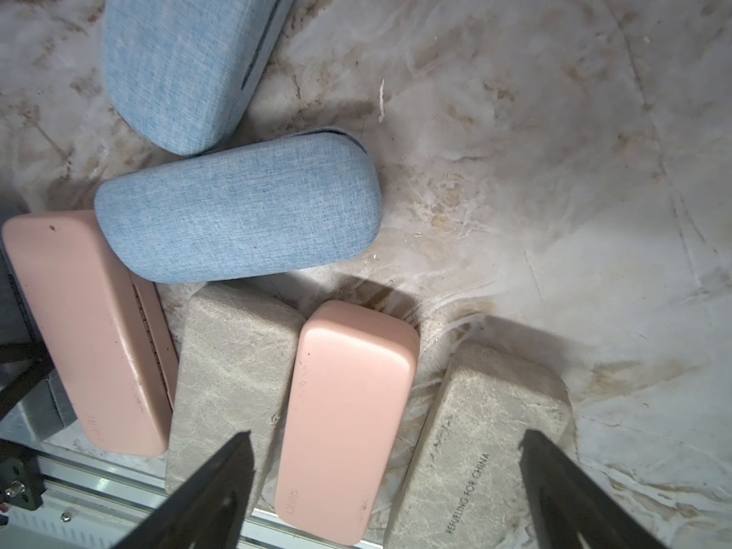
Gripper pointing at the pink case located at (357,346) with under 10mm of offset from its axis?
no

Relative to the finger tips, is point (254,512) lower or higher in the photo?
In the photo, point (254,512) appears lower than the finger tips.

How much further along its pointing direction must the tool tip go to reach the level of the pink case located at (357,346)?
The axial distance from the jaws to the pink case located at (357,346) is 70mm.

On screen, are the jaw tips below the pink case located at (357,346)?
Yes.

